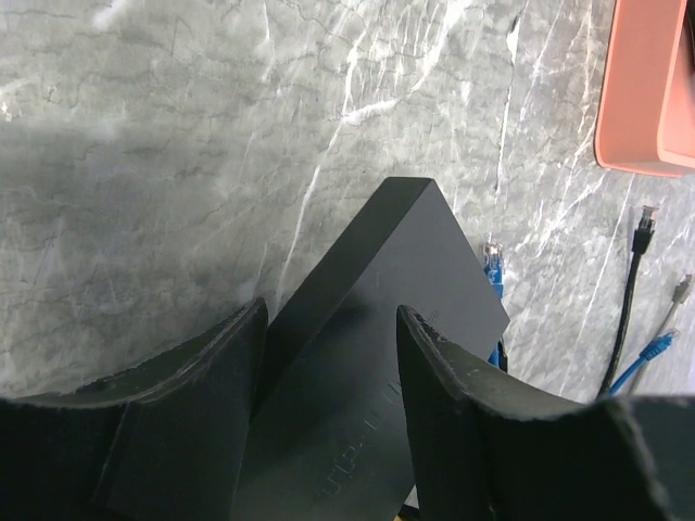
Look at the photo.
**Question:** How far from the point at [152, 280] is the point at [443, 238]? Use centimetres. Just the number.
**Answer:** 10.8

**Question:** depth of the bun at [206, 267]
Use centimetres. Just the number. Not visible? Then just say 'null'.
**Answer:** null

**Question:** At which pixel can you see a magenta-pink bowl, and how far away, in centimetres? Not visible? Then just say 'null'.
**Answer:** null

